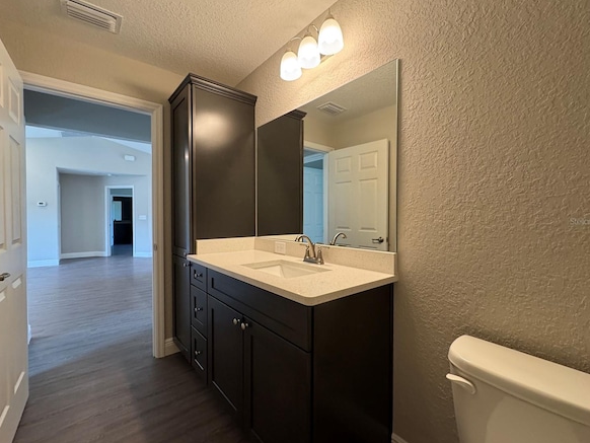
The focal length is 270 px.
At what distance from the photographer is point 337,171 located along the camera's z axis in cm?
164

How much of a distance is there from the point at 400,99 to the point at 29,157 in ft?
25.3

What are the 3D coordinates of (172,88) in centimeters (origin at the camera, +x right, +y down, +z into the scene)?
(-105, -114, 227)

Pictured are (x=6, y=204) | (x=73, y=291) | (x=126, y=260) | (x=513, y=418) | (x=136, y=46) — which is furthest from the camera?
(x=126, y=260)

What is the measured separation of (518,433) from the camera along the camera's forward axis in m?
0.77

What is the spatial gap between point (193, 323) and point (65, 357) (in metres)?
1.25

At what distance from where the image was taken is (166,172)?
2.26 meters

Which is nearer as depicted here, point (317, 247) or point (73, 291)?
point (317, 247)

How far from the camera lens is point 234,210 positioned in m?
2.14

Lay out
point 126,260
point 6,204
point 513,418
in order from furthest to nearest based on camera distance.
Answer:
point 126,260
point 6,204
point 513,418

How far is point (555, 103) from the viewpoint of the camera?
0.87m

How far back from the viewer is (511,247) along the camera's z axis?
97 centimetres

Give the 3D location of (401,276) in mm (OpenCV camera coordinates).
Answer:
(496, 255, 1287)

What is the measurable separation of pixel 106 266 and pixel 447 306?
267 inches

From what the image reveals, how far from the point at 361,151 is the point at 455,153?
0.49 metres

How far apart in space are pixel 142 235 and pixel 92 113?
4820 mm

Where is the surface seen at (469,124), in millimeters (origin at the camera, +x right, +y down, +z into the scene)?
(660, -369, 1055)

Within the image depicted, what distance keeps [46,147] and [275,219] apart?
6.73 meters

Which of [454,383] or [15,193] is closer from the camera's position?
[454,383]

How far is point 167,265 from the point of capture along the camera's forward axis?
230 centimetres

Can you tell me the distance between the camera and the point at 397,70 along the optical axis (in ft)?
4.15

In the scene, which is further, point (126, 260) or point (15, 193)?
point (126, 260)

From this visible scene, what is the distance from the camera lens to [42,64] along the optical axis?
1734 mm
